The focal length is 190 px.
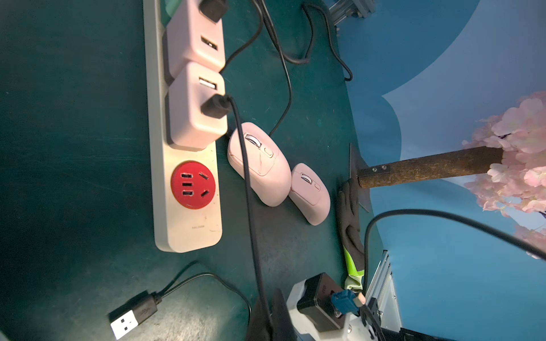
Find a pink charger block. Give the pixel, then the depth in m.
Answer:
[194, 109], 0.113 m

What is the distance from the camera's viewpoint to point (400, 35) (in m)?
0.481

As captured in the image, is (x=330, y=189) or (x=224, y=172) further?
(x=330, y=189)

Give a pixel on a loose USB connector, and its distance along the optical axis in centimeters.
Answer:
(132,314), 13.4 centimeters

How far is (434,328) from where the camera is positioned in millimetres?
621

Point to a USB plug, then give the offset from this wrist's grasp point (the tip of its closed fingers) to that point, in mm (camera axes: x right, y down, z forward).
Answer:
(214,106), offset (-32, -93, 15)

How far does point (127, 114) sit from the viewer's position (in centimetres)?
14.9

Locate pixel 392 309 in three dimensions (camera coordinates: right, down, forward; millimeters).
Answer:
(387, 367, 599)

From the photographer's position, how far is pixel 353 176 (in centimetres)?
48.2

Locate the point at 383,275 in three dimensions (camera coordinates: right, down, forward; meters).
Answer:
(0.342, 0.255, 0.574)

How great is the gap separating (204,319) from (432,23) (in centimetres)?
69.4

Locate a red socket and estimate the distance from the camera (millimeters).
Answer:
(192, 185), 148 millimeters

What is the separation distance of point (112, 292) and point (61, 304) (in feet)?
0.080

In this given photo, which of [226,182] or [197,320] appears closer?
[197,320]

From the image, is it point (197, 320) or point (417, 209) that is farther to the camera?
point (417, 209)

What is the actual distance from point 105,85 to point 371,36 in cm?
62.2

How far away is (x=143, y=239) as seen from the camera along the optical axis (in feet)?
0.481

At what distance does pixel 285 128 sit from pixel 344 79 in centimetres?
36.0

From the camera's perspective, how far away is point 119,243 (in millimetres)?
136

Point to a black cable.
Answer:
(248, 191)

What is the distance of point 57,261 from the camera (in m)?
0.113

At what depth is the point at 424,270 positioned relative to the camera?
0.586m
